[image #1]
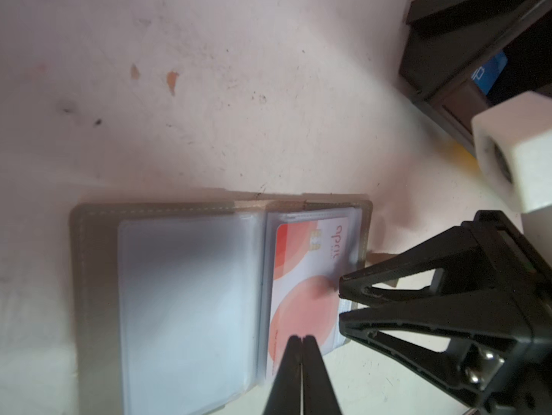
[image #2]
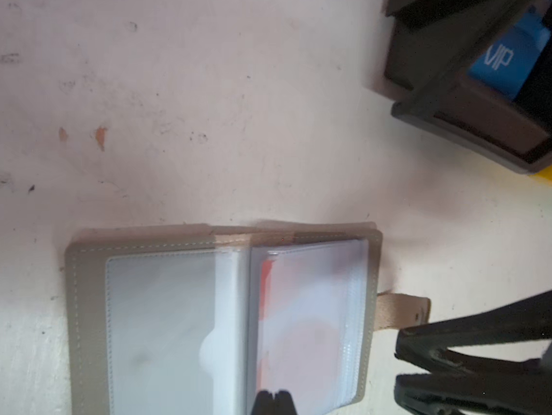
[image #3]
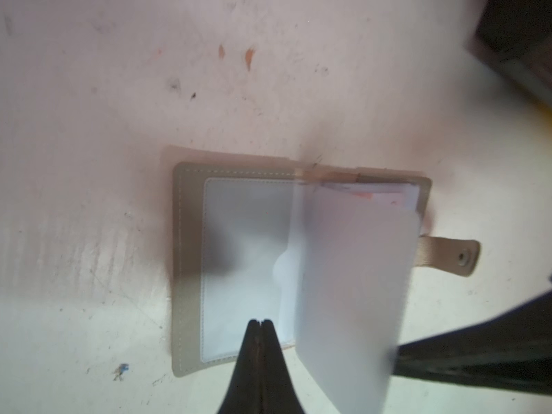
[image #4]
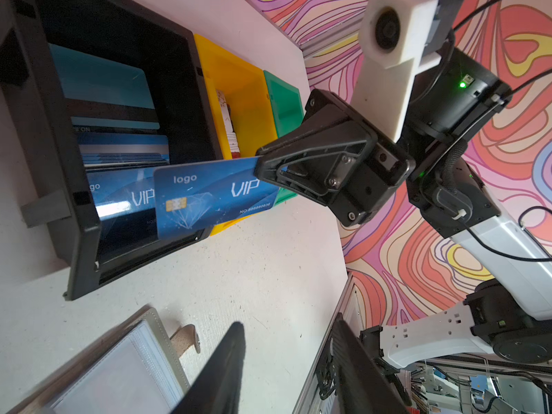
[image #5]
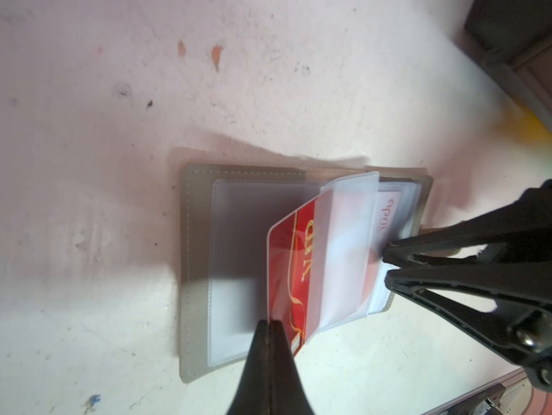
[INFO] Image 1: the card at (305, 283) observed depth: 0.15 meters
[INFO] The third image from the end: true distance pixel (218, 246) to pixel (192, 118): 0.06 meters
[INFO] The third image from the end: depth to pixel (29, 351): 0.10 meters
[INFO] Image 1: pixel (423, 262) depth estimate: 0.13 meters
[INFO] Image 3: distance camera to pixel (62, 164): 0.08 meters
